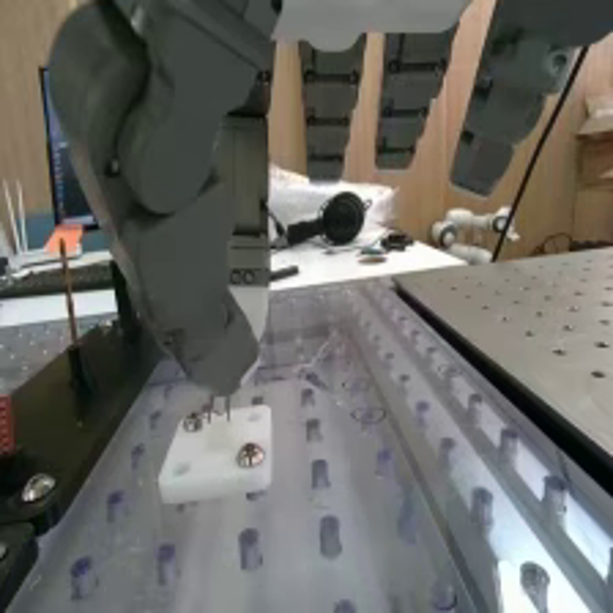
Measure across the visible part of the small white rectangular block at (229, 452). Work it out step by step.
True span ≈ 3.9 cm
Edges: (166, 462), (269, 446)
Apparent span = √((269 − 166)² + (462 − 446)²) = 104 px
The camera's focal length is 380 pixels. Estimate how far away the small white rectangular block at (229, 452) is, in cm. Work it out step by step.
Depth = focal length × true span ÷ apparent span = 380 × 3.9 ÷ 104 = 14.2 cm
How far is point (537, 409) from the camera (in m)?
0.172
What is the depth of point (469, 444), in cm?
14.5
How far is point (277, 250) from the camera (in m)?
1.001
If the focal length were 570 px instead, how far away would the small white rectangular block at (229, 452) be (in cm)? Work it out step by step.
Depth = focal length × true span ÷ apparent span = 570 × 3.9 ÷ 104 = 21.4 cm
